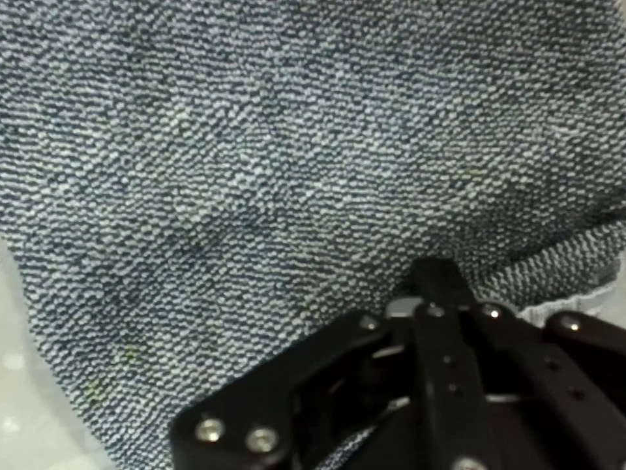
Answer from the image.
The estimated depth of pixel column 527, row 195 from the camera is 17.3 cm.
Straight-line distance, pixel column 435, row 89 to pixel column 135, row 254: 12.5 cm.
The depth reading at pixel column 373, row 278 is 17.6 cm.
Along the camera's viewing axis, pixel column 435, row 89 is 17.4 cm out.
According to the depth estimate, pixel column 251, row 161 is 17.6 cm from the camera.
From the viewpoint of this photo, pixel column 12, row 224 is 18.0 cm away.
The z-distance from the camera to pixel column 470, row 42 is 17.1 cm.
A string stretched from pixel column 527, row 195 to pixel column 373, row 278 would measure 6.5 cm.
